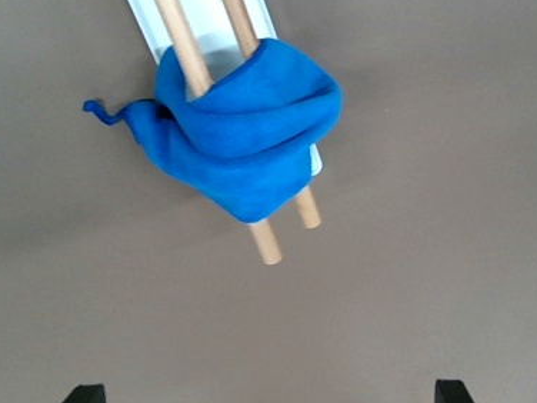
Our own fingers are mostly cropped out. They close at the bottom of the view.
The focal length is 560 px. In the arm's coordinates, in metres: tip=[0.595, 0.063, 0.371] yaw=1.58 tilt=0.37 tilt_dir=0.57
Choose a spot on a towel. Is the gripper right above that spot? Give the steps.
Towel: pixel (236, 143)
Where the gripper would land: (223, 144)
Gap right in the picture ~ 0.008 m
Gap up in the picture ~ 0.000 m
Picture right, in the arm's axes = (cos(yaw), sin(yaw)) = (cos(1.58), sin(1.58)) = (-0.009, 1.000)
Picture up, in the arm's axes = (-sin(yaw), cos(yaw)) = (-1.000, -0.009)
Move = gap right * picture right + gap up * picture up = 0.008 * (-0.009, 1.000) + 0.000 * (-1.000, -0.009) = (0.000, 0.008) m
Target = tip + move = (0.595, 0.063) + (0.000, 0.008) = (0.595, 0.071) m
Distance to move = sqrt(0.000**2 + 0.008**2) = 0.008 m
Lined up (within 0.02 m)? 0.008 < 0.02, so yes
